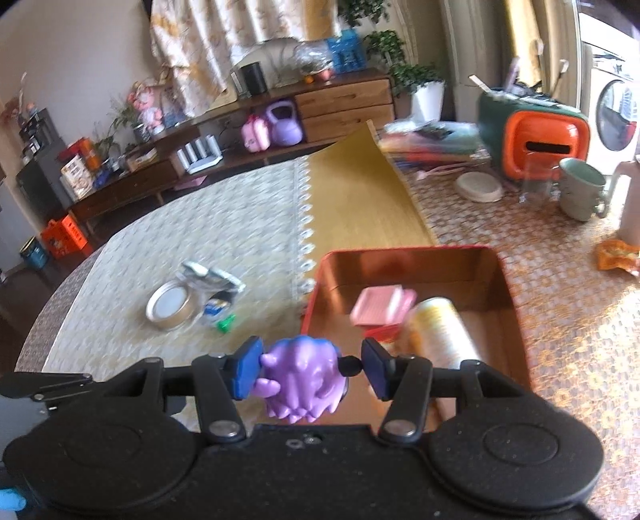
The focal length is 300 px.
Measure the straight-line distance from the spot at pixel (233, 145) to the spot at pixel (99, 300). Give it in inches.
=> 64.1 inches.
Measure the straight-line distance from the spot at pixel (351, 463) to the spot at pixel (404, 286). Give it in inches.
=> 11.4 inches.
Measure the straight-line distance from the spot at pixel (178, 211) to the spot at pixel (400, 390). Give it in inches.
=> 26.3 inches.
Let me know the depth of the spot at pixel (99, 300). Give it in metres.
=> 0.472 metres.
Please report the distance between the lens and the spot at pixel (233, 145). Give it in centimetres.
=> 181.7 centimetres.
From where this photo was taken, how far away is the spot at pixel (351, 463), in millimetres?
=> 47 millimetres.
